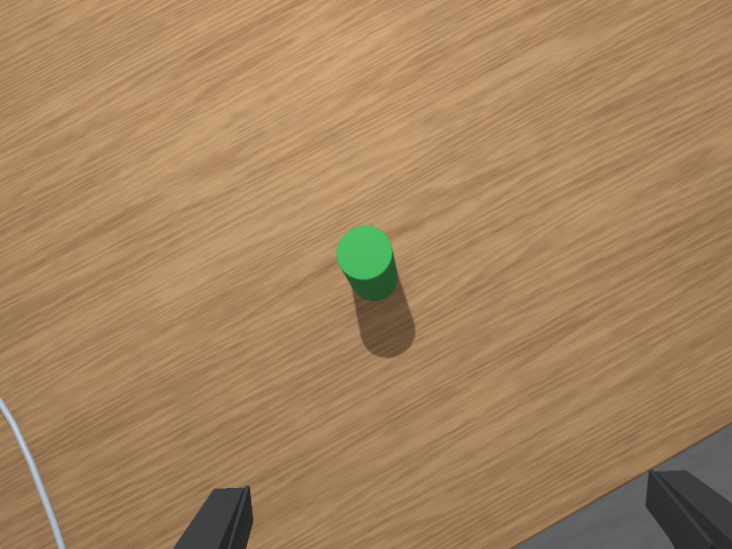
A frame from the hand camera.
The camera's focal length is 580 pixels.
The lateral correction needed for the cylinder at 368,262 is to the left.
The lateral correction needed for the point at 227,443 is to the left.
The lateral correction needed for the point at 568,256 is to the right.
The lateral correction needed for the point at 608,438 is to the right.
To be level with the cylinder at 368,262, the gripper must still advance 0.28 m.
